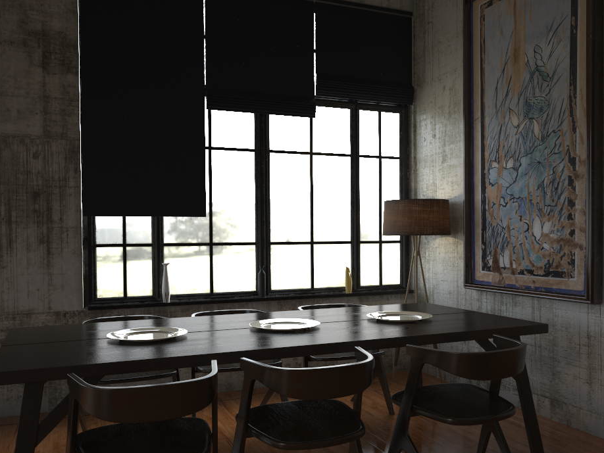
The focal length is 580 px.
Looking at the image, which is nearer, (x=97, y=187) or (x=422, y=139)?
(x=97, y=187)

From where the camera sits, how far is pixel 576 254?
4.85 m

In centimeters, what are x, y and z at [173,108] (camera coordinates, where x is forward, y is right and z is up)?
(612, -133, 122)

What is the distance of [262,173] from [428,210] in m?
1.87

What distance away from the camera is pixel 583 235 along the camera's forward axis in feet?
15.7

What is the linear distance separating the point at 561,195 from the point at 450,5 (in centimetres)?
277

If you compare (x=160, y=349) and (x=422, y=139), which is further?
(x=422, y=139)

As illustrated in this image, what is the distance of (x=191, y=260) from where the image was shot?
624 centimetres

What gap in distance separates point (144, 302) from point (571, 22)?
4750 millimetres

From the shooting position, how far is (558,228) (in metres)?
5.04

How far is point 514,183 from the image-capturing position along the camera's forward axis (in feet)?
18.2

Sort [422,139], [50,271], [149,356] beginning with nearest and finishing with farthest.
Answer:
[149,356]
[50,271]
[422,139]

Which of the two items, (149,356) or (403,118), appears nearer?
(149,356)

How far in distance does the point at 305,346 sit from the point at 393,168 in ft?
13.4

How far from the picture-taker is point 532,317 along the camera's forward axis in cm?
539

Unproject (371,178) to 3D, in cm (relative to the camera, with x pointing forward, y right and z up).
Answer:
(709, 84, 58)

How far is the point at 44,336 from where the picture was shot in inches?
156

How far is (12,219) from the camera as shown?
5514 mm

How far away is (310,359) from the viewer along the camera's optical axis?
517 cm

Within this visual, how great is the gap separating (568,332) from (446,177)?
2.31 m

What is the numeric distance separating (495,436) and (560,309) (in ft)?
5.49

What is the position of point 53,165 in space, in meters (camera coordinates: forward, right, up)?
(5.66, -2.38, 0.58)

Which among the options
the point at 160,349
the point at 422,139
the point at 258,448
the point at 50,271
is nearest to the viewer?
the point at 160,349
